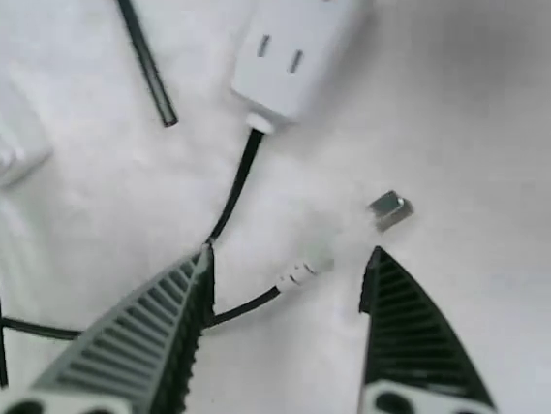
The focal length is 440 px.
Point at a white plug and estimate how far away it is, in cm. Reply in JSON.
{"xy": [315, 4], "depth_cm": 13.2}
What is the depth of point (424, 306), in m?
0.100
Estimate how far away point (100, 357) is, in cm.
8.5
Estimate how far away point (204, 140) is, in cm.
17.0
